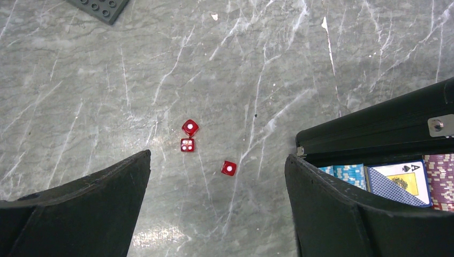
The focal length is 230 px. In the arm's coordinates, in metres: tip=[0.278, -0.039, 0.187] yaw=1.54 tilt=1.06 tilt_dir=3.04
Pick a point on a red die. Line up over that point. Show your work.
Red die: at (229, 167)
Spot straight below the gripper: (204, 162)
Gap right in the picture ~ 0.031 m
Gap up in the picture ~ -0.005 m
Picture right, in the arm's axes = (cos(yaw), sin(yaw)) = (cos(1.54), sin(1.54)) = (0.031, 1.000)
Picture up, in the arm's axes = (-sin(yaw), cos(yaw)) = (-1.000, 0.031)
Move = gap right * picture right + gap up * picture up = 0.031 * (0.031, 1.000) + (-0.005) * (-1.000, 0.031) = (0.006, 0.031) m
New position = tip + move = (0.278, -0.039) + (0.006, 0.031) = (0.284, -0.008) m
Distance to move = sqrt(0.006**2 + 0.031**2) = 0.032 m
Lined up to begin with (within 0.02 m)? 0.032 >= 0.02, so no
